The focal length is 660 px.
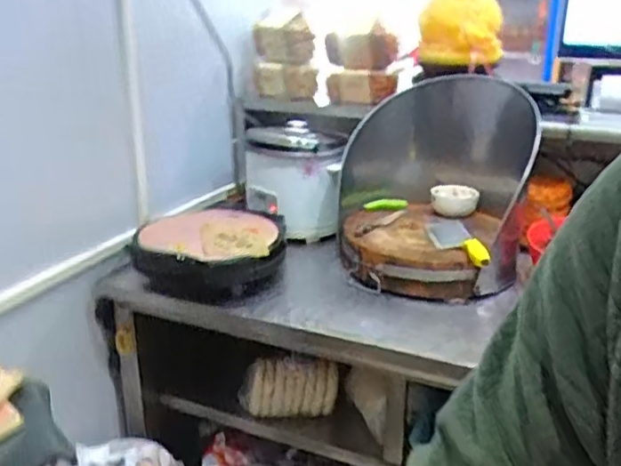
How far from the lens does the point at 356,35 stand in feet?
5.99

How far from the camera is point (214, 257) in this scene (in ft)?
4.04

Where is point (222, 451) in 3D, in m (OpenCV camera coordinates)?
(-0.202, 0.503, 1.511)

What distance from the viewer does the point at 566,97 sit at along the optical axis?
1570 mm

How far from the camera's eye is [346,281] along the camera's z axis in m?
1.38

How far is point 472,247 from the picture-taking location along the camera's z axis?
1.27 meters

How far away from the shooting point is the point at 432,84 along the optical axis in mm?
1558

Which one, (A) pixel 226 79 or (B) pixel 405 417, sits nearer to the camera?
(B) pixel 405 417

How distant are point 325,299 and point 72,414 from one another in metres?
0.69

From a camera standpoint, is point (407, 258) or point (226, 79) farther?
point (226, 79)

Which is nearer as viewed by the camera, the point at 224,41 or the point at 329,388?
the point at 329,388

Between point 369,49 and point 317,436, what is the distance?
111.6 centimetres

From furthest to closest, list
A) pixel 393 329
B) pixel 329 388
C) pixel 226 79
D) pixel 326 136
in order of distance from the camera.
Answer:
pixel 226 79, pixel 326 136, pixel 329 388, pixel 393 329

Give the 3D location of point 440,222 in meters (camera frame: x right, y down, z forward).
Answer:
(0.288, -0.023, 1.448)

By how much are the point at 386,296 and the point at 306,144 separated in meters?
0.47

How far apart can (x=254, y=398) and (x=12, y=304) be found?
51.7 centimetres

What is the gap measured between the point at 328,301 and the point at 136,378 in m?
0.52

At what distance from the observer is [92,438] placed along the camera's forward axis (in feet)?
5.21

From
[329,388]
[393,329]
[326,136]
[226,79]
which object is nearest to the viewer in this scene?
[393,329]

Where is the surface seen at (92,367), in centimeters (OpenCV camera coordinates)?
(-49.8, 30.9, 150.1)

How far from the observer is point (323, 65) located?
1717 millimetres

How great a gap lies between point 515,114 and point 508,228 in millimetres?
288

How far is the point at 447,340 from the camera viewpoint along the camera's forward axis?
1124mm
